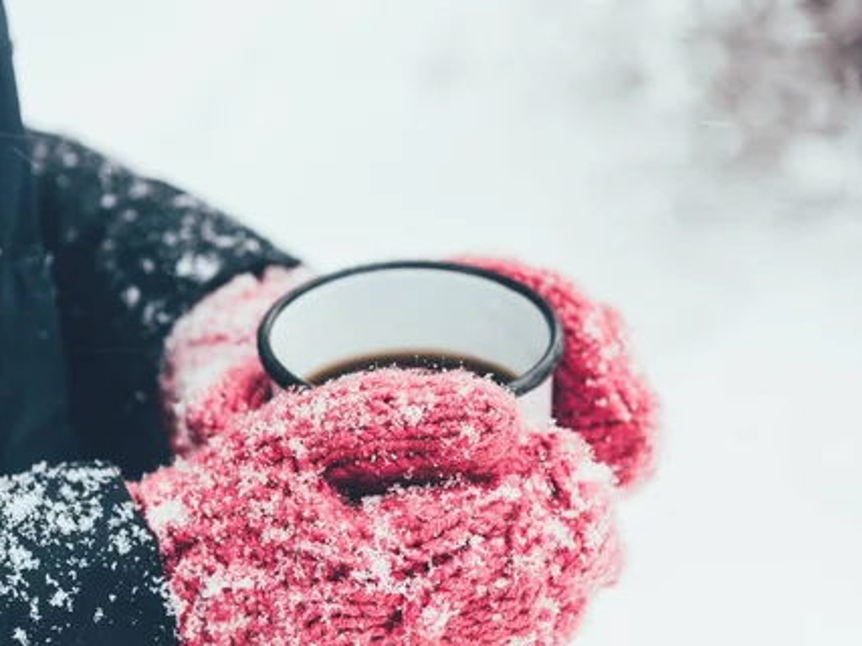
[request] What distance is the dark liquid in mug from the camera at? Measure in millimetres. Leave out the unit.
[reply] 535
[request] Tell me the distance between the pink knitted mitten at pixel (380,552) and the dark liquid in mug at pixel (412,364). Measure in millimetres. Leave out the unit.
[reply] 107
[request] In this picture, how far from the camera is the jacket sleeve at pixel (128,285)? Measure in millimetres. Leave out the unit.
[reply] 616
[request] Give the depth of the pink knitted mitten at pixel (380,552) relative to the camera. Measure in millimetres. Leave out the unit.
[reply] 442
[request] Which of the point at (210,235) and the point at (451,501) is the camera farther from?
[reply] point at (210,235)
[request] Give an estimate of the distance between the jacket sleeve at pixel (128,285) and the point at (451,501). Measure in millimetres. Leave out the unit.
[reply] 215
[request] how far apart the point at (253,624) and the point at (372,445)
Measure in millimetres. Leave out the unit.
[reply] 58
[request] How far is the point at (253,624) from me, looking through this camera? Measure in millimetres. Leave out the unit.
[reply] 452
